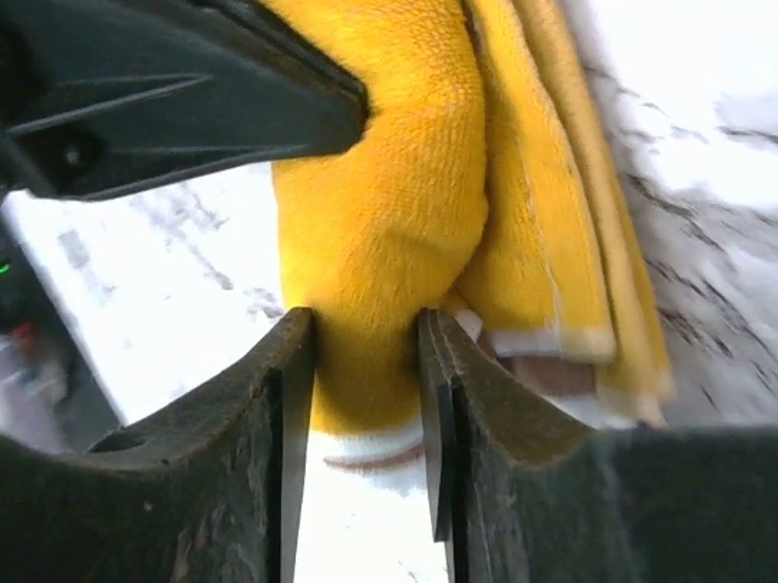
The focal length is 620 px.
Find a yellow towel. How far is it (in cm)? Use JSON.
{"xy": [484, 138], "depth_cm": 14.8}
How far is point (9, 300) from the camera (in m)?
0.455
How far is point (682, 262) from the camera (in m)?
0.140
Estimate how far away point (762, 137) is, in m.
0.125
